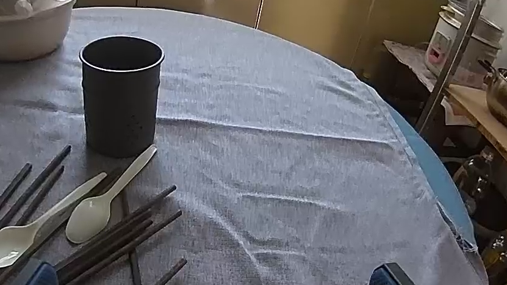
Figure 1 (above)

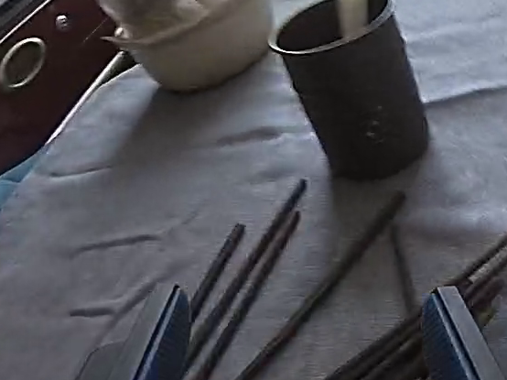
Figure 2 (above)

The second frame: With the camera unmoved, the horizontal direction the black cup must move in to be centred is left.
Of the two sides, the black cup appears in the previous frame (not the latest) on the left.
